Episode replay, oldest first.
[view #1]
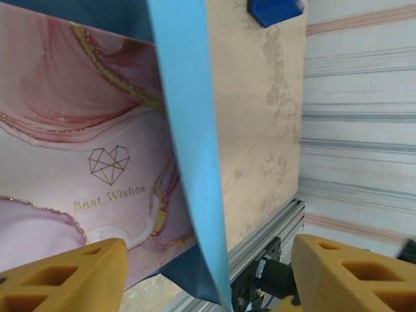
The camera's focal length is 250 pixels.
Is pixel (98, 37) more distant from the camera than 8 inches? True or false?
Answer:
false
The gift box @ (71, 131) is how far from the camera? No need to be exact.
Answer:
5 inches
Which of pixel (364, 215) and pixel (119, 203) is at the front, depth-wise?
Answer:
pixel (119, 203)
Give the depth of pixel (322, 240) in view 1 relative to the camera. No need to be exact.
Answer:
3 inches
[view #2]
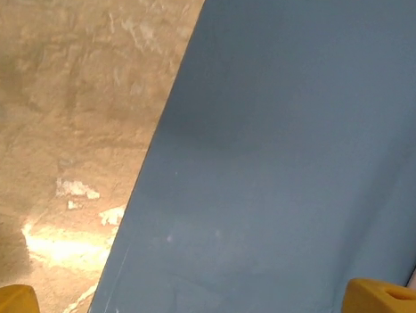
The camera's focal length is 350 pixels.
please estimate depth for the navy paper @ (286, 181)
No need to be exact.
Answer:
6 inches
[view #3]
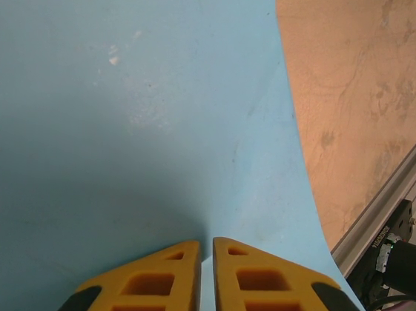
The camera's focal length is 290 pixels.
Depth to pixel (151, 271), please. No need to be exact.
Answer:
3 inches
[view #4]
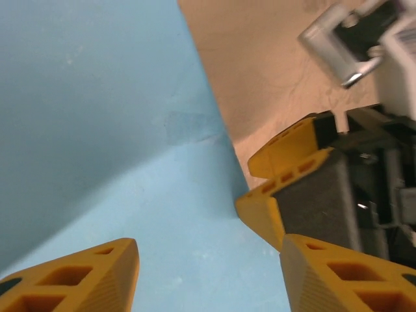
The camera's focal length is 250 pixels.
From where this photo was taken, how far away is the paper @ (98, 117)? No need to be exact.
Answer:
4 inches
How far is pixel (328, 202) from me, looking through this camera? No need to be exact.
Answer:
5 inches
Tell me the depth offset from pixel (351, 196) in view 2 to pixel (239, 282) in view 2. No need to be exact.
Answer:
-1 inch
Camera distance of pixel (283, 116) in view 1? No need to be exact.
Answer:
21 inches
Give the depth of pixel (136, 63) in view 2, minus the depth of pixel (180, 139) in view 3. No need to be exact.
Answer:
1 inch
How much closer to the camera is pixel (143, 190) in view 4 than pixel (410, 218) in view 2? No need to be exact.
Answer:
3 inches
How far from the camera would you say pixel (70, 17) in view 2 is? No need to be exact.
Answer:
4 inches
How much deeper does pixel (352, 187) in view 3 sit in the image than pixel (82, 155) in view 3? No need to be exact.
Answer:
10 inches
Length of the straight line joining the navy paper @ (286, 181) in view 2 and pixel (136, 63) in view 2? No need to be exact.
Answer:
3 inches
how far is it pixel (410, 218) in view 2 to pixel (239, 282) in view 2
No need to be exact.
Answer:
5 inches
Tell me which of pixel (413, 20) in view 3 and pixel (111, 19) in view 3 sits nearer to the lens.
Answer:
pixel (111, 19) in view 3
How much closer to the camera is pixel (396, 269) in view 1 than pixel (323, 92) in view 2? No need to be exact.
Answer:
3 inches
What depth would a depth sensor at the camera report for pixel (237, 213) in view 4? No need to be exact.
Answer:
6 inches
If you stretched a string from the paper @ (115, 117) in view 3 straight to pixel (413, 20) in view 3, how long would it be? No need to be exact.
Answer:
17 inches
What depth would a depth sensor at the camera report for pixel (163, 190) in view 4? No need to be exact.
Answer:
5 inches
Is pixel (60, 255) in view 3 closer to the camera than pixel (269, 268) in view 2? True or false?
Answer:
true
